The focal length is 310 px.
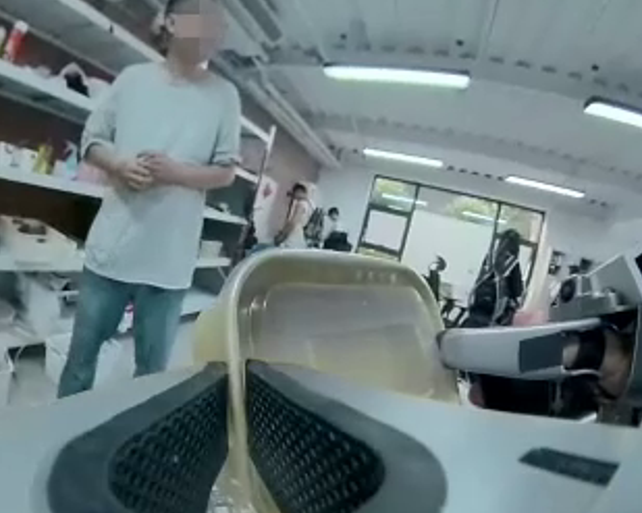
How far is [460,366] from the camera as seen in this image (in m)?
0.199

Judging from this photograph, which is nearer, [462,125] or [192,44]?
[192,44]

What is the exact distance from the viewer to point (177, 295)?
1.001m

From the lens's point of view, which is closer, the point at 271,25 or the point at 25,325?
the point at 25,325

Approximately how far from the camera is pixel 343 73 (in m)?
2.486

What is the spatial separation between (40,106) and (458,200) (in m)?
6.573

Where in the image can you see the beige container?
(337, 316)

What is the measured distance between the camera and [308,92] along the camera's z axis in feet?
12.911

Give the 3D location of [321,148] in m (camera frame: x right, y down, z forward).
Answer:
(0.051, -1.772, 5.084)

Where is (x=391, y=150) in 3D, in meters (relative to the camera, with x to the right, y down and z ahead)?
(1.159, -1.627, 4.910)

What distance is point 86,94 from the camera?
1144 millimetres

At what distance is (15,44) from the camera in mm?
683

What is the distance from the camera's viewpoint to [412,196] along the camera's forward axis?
637.5 centimetres

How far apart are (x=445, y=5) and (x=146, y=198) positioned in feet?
7.823

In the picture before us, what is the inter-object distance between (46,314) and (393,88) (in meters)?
3.828

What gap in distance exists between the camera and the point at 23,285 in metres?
1.150

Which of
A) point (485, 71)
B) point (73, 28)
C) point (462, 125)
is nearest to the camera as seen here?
point (73, 28)

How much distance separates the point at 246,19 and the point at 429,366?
8.575 feet
